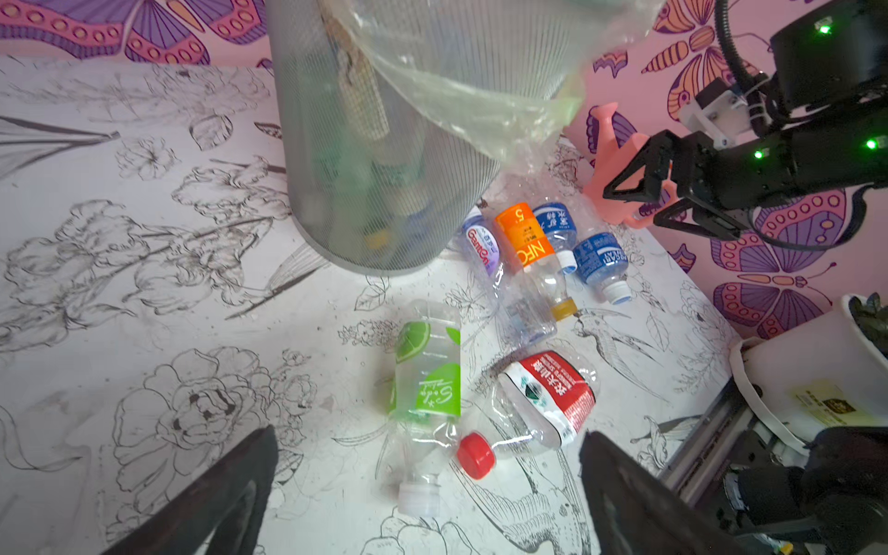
1. How far is the fingertip position from the green-labelled bottle located at (428, 379)?
0.173 meters
